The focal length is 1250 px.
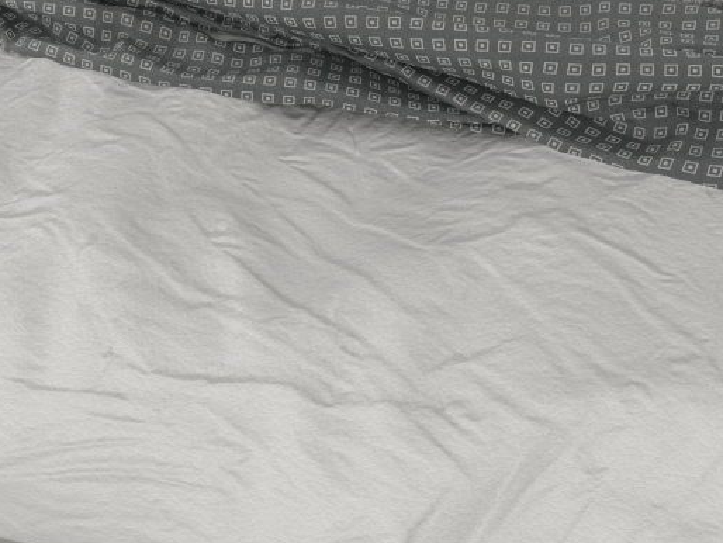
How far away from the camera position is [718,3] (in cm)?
145

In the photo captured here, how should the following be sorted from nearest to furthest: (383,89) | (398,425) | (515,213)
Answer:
(398,425), (515,213), (383,89)

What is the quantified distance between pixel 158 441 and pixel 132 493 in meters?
0.06

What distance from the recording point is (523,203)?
1.24 m

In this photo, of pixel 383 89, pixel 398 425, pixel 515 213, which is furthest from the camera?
pixel 383 89

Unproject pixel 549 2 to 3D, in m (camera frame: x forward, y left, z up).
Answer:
(1.42, -0.20, 0.29)

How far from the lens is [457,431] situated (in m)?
1.10

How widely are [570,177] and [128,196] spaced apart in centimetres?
44

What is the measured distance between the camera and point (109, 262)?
1163 millimetres

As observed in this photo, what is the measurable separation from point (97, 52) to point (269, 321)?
42 centimetres

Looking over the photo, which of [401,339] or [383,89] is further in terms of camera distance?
[383,89]

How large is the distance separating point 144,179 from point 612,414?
0.50m

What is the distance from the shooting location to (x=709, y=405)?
3.64ft

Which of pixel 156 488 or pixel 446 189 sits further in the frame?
pixel 446 189

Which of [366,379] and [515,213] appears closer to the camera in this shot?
[366,379]

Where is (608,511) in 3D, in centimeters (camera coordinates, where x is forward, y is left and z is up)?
(111, -22, -21)

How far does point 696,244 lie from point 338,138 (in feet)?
1.24

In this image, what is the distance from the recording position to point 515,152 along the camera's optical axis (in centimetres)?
131

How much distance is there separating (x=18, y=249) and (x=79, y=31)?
12.2 inches

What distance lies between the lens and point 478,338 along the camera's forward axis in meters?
1.15

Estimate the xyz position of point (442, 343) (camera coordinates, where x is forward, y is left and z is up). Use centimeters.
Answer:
(115, -7, -7)

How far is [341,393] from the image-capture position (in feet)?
3.67

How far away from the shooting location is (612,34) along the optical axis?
4.53 feet
